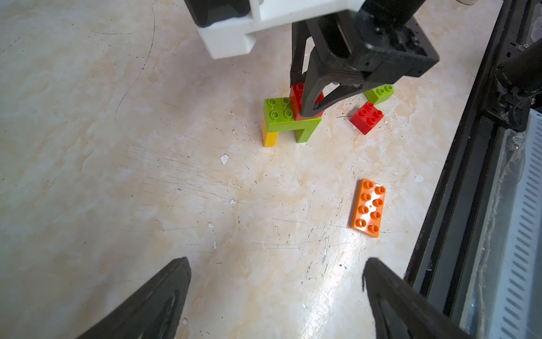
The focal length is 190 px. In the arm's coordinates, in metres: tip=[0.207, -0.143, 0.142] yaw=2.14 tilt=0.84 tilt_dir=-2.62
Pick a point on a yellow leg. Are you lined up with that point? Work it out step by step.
Yellow leg: at (270, 136)
Going straight down, the gripper lands at: (266, 253)
Offset right in the image ≈ 0.002 m
Offset up in the image ≈ 0.128 m
Image right, in the arm's axes = (cos(yaw), sin(yaw)) = (cos(2.14), sin(2.14)) = (-0.539, 0.842)
Image up, in the arm's axes = (-sin(yaw), cos(yaw)) = (-0.842, -0.539)
Move = offset right × image right + offset up × image up = 0.002 × (-0.539, 0.842) + 0.128 × (-0.842, -0.539) = (-0.109, -0.067) m
Target = tip + move = (0.207, -0.143) + (-0.109, -0.067) = (0.098, -0.210) m
Distance to move = √((-0.109)² + (-0.067)²) = 0.128 m
Lined up (within 0.02 m)? 0.128 ≥ 0.02, so no
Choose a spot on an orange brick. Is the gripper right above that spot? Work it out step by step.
Orange brick: at (371, 192)
Going straight down, the gripper lands at: (266, 253)
Offset right in the image ≈ 0.136 m
Offset up in the image ≈ 0.067 m
Image right, in the arm's axes = (cos(yaw), sin(yaw)) = (cos(2.14), sin(2.14)) = (-0.539, 0.842)
Image up, in the arm's axes = (-sin(yaw), cos(yaw)) = (-0.842, -0.539)
Move = offset right × image right + offset up × image up = 0.136 × (-0.539, 0.842) + 0.067 × (-0.842, -0.539) = (-0.130, 0.078) m
Target = tip + move = (0.207, -0.143) + (-0.130, 0.078) = (0.077, -0.065) m
Distance to move = √((-0.130)² + 0.078²) = 0.152 m
Lined up (within 0.02 m)? 0.152 ≥ 0.02, so no
